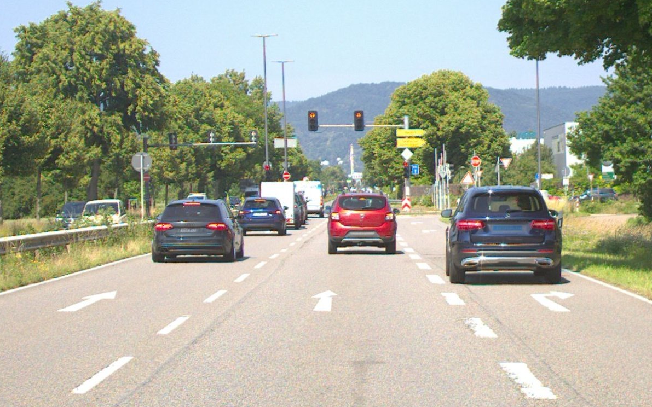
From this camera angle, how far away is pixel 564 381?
15.2m

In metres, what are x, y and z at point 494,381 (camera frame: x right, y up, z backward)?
(1.37, -1.44, -15.22)

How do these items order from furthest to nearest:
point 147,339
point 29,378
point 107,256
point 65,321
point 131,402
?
1. point 107,256
2. point 65,321
3. point 147,339
4. point 29,378
5. point 131,402

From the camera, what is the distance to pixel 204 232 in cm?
4032

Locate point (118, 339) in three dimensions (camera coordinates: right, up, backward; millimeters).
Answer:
(-2123, -1391, -19268)

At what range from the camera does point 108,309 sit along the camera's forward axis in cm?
2435

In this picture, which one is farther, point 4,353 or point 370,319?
point 370,319

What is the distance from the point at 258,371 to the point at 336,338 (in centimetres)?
362

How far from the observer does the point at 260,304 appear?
83.0 feet

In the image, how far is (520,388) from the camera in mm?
14738

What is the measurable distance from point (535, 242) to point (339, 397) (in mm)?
16396

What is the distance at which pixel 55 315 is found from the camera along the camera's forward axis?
2300 cm

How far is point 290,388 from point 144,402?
1404mm

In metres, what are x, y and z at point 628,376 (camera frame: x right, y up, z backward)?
(2.53, -1.44, -15.63)

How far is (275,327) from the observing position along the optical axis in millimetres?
20791

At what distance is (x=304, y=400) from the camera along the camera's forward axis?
45.1ft

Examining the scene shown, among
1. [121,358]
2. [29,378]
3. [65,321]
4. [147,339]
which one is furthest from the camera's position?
[65,321]

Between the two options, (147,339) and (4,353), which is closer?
(4,353)

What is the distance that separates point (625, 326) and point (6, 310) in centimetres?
801

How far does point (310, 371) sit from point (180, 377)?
122 cm

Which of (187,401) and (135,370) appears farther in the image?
(135,370)

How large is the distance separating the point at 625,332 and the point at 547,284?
9.90m

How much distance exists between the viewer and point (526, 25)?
119 feet
